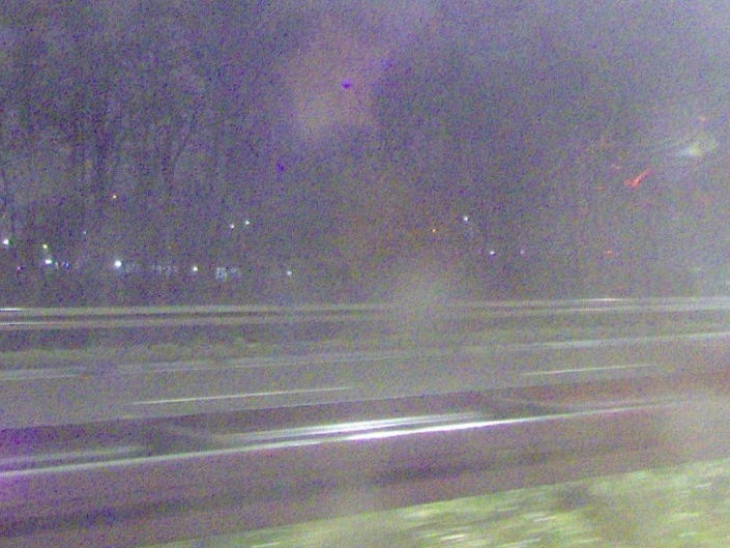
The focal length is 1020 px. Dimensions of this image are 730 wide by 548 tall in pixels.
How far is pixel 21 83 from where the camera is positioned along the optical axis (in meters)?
41.5

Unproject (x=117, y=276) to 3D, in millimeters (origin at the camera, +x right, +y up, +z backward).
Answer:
(-4582, -44, -18356)

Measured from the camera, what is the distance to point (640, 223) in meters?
30.9

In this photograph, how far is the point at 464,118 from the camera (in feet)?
167

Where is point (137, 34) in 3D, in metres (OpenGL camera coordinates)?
(-10.23, 10.29, -44.44)

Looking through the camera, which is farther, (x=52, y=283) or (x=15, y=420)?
(x=52, y=283)

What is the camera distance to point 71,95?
3877 cm

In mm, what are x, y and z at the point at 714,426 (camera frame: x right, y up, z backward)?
(1721, -729, -5478)

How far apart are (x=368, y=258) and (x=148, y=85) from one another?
17.1 m

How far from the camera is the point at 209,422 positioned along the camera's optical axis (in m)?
8.43

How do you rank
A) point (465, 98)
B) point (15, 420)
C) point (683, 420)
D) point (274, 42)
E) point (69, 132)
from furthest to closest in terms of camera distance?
point (465, 98) → point (274, 42) → point (69, 132) → point (15, 420) → point (683, 420)

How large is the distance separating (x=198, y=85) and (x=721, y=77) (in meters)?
18.9

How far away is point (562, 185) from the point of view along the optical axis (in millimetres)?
29103

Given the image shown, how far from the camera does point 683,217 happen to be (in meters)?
32.0

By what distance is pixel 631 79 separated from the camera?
2790 cm

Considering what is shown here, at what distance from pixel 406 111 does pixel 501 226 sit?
8.32 meters

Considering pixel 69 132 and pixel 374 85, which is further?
pixel 374 85

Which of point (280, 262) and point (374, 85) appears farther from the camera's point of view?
point (374, 85)

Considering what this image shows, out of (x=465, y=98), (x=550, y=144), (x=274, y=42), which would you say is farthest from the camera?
(x=465, y=98)

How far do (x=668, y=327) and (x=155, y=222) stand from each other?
38.2 feet

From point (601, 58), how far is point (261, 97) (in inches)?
865

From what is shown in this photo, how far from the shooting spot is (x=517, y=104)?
27720 mm

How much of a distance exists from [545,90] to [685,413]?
2295cm
